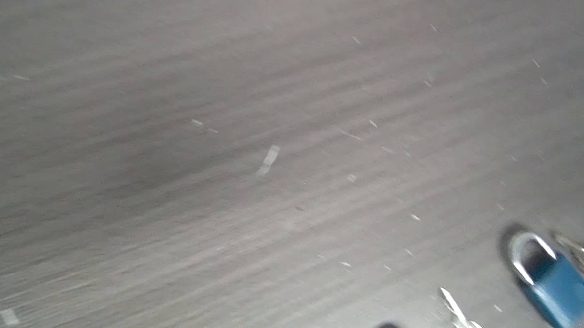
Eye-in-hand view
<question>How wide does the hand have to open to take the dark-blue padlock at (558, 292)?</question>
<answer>About 1.5 in</answer>
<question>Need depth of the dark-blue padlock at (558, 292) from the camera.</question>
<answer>About 8.9 in</answer>
